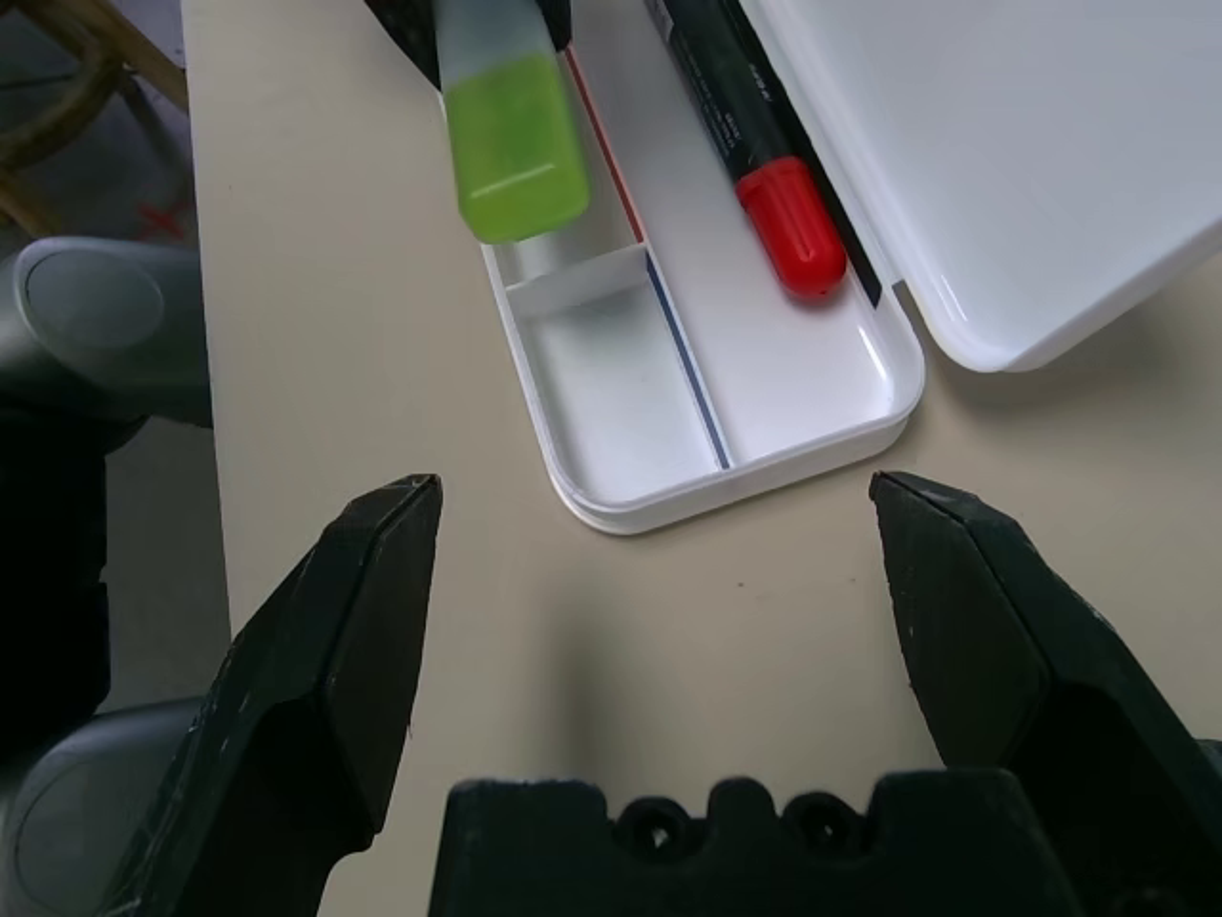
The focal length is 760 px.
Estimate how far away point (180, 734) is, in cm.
31.1
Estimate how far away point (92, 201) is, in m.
1.180
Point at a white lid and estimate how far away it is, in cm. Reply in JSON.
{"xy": [1024, 148], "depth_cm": 14.3}
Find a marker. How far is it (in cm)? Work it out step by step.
Pixel: (774, 186)
Opposite edges: (719, 154), (780, 126)
Span in the image = √((780 − 719)² + (154 − 126)²) = 67 px
Real span ≈ 1.6 cm
Distance from the camera = focal length × real span / span in the image = 760 × 1.6 / 67 = 18.1 cm
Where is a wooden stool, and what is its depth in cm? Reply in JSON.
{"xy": [104, 37], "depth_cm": 91.7}
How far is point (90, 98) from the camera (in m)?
0.944
